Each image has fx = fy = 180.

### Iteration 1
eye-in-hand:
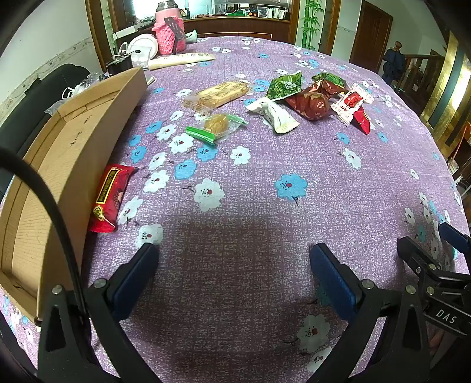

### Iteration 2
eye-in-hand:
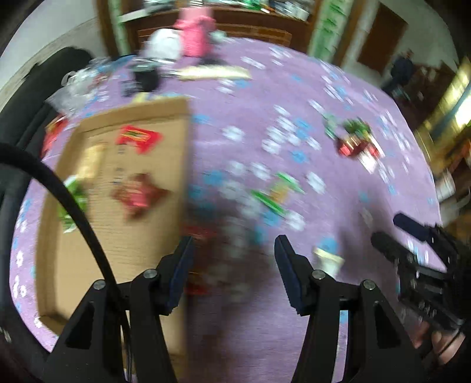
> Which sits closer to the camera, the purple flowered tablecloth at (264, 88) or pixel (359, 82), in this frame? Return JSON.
{"answer": "purple flowered tablecloth at (264, 88)"}
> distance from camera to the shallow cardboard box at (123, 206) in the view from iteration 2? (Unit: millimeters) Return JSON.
{"answer_mm": 172}
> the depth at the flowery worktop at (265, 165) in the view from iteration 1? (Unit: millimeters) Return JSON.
{"answer_mm": 148}
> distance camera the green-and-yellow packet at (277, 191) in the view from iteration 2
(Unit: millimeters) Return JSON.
{"answer_mm": 205}
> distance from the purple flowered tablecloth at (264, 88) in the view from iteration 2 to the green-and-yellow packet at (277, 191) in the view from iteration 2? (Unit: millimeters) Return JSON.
{"answer_mm": 218}
